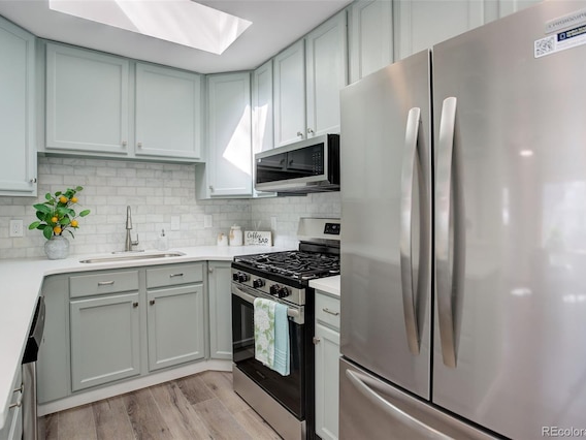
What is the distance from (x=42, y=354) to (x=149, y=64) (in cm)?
219

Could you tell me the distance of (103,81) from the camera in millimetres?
2506

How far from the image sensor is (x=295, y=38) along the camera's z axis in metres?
2.37

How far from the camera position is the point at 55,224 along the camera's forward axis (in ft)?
7.70

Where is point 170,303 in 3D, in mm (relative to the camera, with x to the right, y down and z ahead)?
(-909, 617, 2524)

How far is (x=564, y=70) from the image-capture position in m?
0.81

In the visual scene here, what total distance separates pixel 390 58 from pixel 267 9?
0.81 m

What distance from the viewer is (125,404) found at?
2253 mm

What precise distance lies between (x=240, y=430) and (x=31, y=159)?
7.16ft

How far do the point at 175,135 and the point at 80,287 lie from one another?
4.49 ft

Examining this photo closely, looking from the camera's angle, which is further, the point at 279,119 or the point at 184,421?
the point at 279,119

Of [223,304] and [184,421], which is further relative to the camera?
[223,304]

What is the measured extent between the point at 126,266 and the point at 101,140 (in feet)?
3.19

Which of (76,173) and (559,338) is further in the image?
(76,173)

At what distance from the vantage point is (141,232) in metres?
2.95

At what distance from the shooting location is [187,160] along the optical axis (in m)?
2.90

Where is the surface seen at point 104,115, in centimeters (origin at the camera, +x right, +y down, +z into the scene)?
(-141, -78, 252)

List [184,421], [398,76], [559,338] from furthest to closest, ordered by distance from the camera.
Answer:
[184,421] > [398,76] > [559,338]

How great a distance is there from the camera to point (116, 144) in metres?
2.57

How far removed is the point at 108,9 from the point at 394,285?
235 centimetres

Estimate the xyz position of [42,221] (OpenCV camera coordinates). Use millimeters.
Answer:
(-1825, 11, 2439)

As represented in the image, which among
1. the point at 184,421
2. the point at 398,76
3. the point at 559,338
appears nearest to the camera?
the point at 559,338

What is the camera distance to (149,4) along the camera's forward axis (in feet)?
7.36
